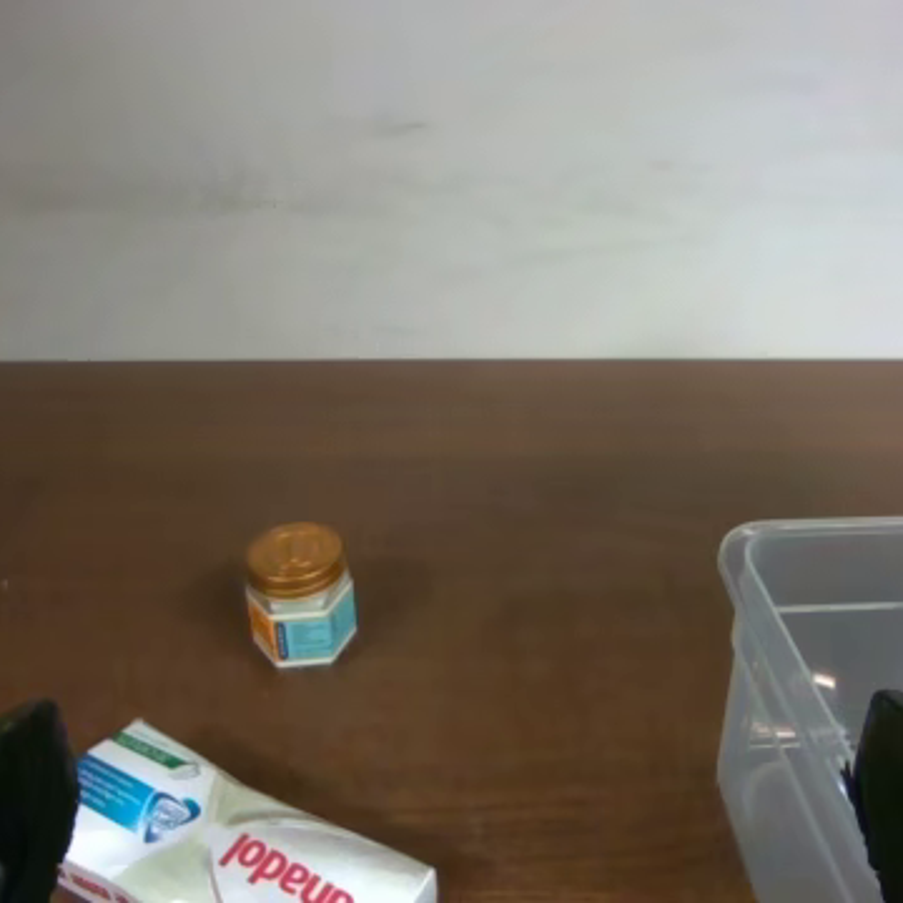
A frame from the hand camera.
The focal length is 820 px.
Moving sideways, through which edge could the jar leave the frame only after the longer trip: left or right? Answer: right
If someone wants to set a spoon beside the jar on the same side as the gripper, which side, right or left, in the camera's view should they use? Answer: right
